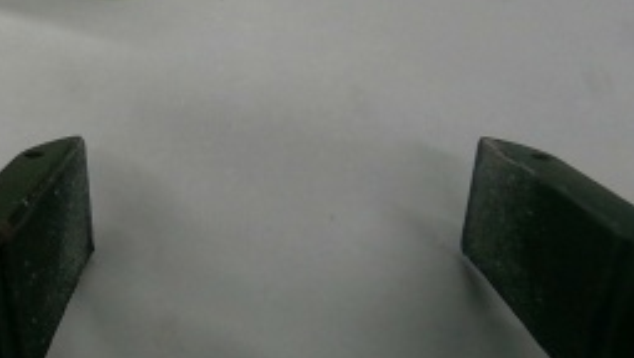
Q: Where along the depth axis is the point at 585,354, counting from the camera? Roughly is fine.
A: Around 7 cm
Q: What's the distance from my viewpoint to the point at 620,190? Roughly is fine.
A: Around 13 cm
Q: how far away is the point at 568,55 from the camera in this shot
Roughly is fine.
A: Around 14 cm
